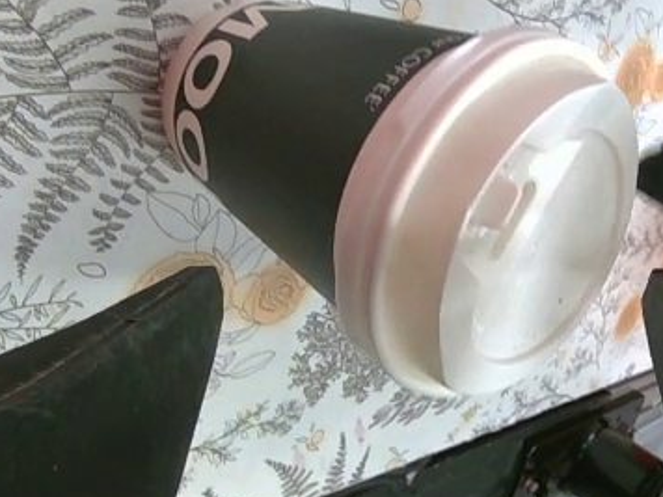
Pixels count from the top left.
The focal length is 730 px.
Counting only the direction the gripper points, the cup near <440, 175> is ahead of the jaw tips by one centimetre.
